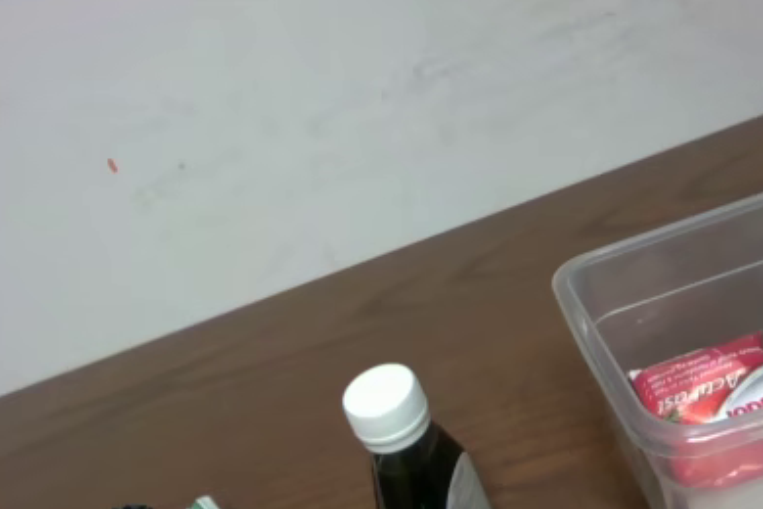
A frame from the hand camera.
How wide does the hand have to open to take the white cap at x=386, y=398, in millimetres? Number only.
29

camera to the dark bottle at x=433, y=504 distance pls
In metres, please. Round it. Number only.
0.25

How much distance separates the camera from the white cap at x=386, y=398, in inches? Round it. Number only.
9

